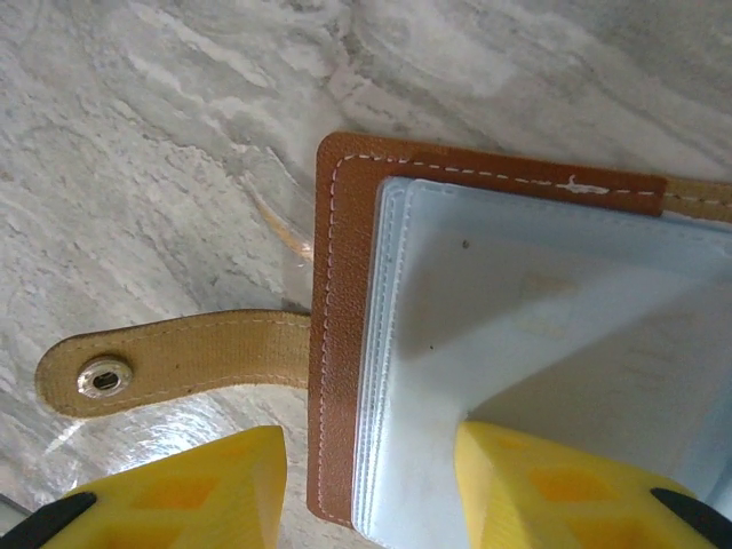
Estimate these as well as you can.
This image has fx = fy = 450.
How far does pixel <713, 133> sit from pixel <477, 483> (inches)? I'd say 2.6 inches.
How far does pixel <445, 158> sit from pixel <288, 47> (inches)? I'd say 1.4 inches.
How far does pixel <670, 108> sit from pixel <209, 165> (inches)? I'd say 3.4 inches.
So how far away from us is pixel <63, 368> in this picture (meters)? 0.088 meters from the camera.
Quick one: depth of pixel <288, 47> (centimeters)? Somewhere near 8.1 centimeters.
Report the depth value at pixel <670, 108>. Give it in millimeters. It's about 65 millimeters away.
